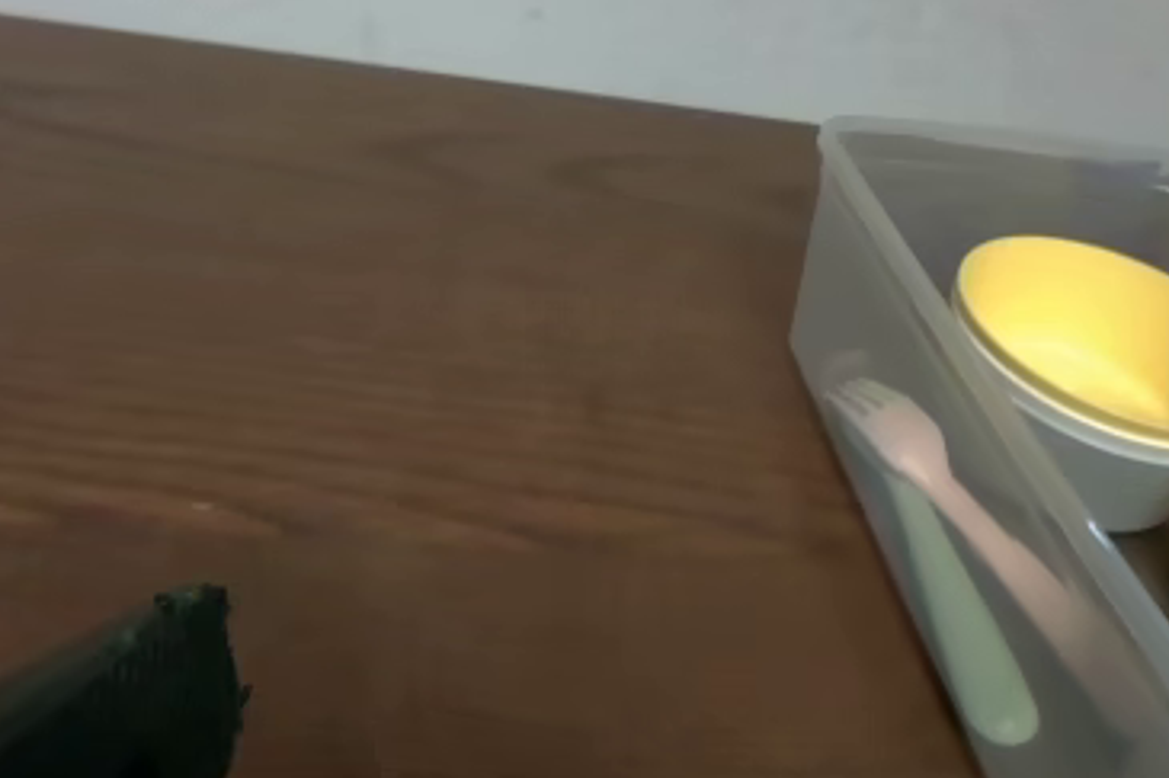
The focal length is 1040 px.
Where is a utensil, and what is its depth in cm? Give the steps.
Pixel: (994, 696)
Opposite edges: (872, 431), (1013, 743)
Apparent size = sqrt((1013 - 872)^2 + (743 - 431)^2) = 342 px
True size: about 10.5 cm
Distance = focal length * true size / apparent size = 1040 * 10.5 / 342 = 31.9 cm
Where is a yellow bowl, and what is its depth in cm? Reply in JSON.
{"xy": [1100, 328], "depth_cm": 42.3}
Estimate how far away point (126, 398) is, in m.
0.337
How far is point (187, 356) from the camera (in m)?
0.359
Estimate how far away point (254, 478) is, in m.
0.321
